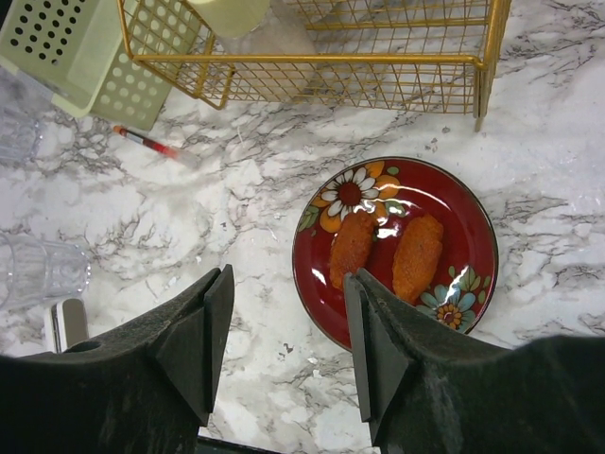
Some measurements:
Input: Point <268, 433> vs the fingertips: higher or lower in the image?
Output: Lower.
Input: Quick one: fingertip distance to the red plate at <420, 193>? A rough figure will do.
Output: 0.18 metres.
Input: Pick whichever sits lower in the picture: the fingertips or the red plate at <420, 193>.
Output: The fingertips.
